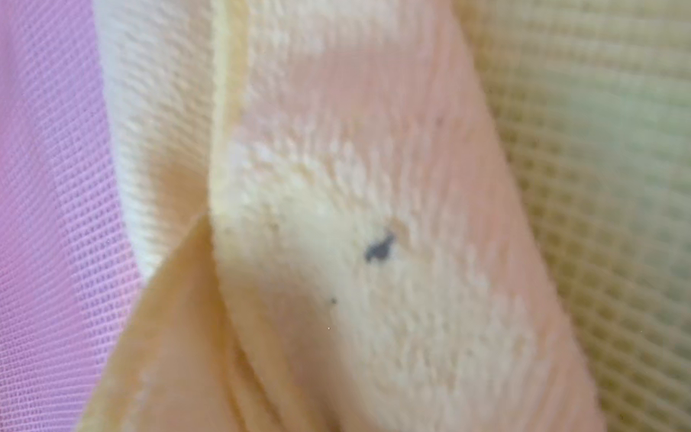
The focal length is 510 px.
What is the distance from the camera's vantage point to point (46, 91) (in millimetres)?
169

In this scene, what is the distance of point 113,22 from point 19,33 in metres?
0.11

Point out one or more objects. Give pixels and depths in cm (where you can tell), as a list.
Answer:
- bag [40,299]: 19.5 cm
- crumpled yellow cloth [382,299]

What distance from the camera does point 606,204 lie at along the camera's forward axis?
6.1 cm

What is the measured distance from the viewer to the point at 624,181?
0.06m

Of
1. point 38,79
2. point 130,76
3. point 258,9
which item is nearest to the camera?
point 258,9

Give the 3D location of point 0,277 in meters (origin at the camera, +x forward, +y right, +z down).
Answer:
(0.224, -0.143, 0.025)

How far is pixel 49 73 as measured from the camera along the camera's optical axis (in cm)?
16.7

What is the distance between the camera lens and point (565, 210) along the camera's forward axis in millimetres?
64

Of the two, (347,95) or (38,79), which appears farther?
(38,79)

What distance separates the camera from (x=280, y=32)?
75 mm

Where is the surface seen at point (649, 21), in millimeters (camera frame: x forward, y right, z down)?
(57, 34, -20)

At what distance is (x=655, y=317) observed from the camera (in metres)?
0.06

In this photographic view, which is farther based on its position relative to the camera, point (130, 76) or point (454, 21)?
point (130, 76)

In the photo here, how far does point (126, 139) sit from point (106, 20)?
0.069ft

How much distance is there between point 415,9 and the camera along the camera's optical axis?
2.64 inches
